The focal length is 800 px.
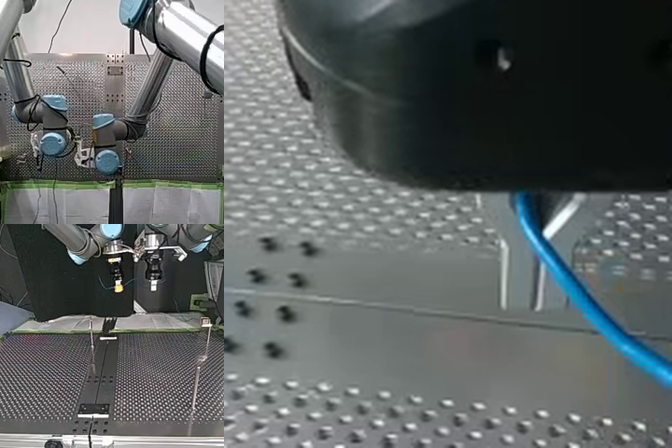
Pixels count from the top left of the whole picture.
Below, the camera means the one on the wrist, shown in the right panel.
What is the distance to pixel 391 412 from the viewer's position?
1.636 ft

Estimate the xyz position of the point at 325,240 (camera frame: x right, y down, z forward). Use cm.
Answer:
(-9.1, 1.3, 59.6)

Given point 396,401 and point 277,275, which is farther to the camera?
point 277,275

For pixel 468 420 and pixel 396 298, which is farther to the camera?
pixel 396 298

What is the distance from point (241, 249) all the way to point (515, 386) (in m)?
0.229

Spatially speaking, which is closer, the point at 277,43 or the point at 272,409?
the point at 272,409

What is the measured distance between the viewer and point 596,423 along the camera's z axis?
48.8 centimetres

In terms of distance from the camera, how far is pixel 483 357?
52.2cm

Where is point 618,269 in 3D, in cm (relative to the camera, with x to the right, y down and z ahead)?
(12.3, 3.3, 57.2)

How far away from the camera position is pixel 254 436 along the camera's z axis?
19.20 inches

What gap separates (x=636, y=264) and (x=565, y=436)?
15.1 cm

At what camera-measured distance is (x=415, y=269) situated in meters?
0.576

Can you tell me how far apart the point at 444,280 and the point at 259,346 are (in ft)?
0.437

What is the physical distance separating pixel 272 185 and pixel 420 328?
0.184 m

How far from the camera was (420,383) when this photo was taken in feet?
1.672

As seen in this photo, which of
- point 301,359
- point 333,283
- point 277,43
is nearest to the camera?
point 301,359

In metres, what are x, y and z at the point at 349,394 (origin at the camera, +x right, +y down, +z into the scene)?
(-0.063, 0.108, 0.508)

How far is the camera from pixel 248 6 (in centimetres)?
81.3

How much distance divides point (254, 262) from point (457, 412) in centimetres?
19.2

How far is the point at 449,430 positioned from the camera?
0.486 metres

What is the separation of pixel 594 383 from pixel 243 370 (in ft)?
0.742

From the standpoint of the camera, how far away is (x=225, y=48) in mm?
765

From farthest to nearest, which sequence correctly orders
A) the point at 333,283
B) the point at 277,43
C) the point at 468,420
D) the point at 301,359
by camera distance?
the point at 277,43 → the point at 333,283 → the point at 301,359 → the point at 468,420
